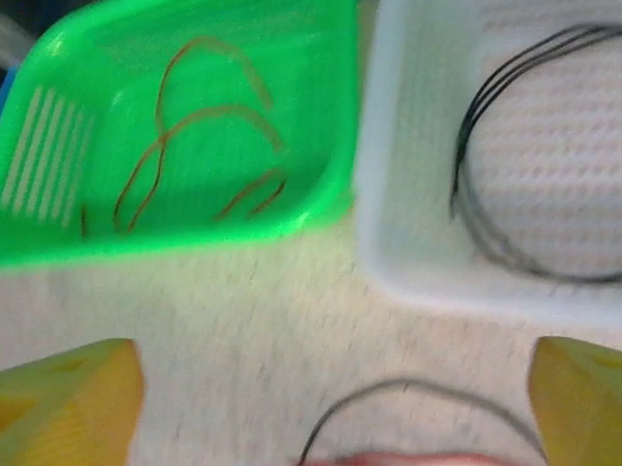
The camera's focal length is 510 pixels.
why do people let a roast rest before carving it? resting lets the juices settle back through the meat so less runs out when it's cut.
In this picture, the white basket at <375, 158> is left of the gripper or right? Tell me briefly. Should be right.
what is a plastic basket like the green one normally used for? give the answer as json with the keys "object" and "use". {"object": "green plastic basket", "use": "holding and sorting small items"}
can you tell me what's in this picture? a blurry view of two plastic baskets on a pale surface, one green and one white, with thin wires or cords in and near them and yellow gripper fingers at the bottom corners.
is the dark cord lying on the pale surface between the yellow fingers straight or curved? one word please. curved
Question for the scene: gripper goes 0.08 m ahead in its facing direction — is the white basket at <375, 158> still beyond it? yes
